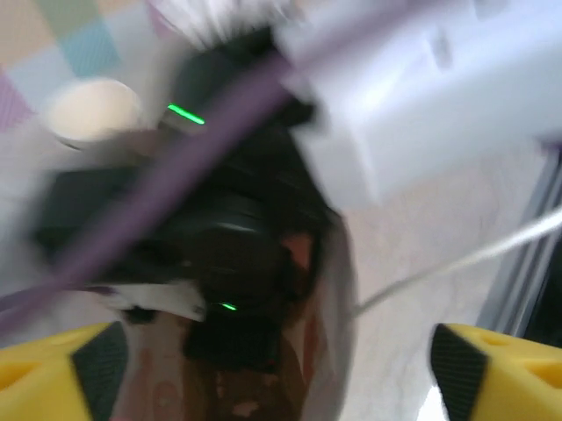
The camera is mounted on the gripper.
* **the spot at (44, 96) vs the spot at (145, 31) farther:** The spot at (145, 31).
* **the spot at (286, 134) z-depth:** 11.4 cm.
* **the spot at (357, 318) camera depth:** 40.6 cm.
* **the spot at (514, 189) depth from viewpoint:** 51.6 cm.
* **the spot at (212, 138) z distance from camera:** 11.1 cm.
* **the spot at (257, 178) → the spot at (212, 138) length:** 2.3 cm.
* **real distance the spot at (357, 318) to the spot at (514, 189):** 32.7 cm.
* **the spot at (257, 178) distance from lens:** 12.6 cm.
